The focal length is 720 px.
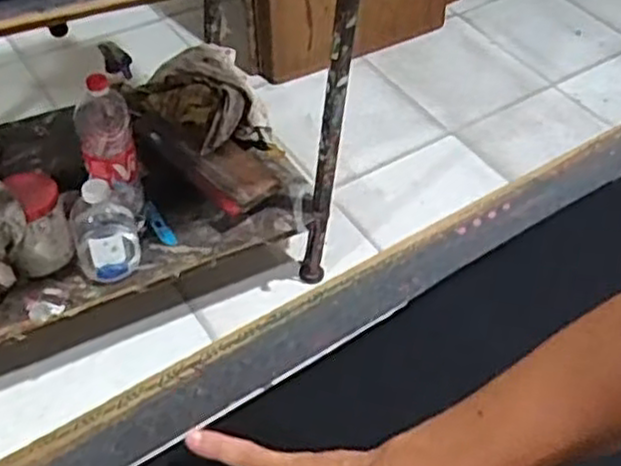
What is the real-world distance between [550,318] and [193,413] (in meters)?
0.293

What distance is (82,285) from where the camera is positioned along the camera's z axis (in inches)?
48.70

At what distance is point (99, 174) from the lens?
1.188m

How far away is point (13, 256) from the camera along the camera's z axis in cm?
119.2

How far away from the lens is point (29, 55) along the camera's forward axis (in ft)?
6.293

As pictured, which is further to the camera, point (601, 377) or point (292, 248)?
point (292, 248)

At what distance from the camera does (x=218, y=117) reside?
1.402 m

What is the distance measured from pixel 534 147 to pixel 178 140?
951mm

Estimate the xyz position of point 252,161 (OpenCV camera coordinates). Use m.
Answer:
(-0.107, -0.136, 1.350)

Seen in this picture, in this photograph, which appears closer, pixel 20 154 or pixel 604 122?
pixel 20 154

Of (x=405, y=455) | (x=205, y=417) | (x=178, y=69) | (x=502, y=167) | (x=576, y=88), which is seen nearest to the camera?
(x=405, y=455)

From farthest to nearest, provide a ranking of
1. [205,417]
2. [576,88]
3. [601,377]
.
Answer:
[576,88] > [205,417] > [601,377]

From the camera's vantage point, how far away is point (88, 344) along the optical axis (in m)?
1.391

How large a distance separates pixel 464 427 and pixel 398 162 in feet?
4.501

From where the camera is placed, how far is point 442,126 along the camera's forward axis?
1.888 metres

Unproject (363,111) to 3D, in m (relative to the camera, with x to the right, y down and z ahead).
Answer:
(0.138, -0.317, 1.852)

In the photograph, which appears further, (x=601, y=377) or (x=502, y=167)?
(x=502, y=167)

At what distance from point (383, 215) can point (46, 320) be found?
0.772 metres

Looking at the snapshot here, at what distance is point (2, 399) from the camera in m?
1.308

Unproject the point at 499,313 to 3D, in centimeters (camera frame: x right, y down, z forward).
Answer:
(15.2, 6.3, 58.8)

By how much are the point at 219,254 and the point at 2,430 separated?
459mm

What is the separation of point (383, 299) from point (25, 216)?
77.0 cm

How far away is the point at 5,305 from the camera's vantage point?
1201 millimetres
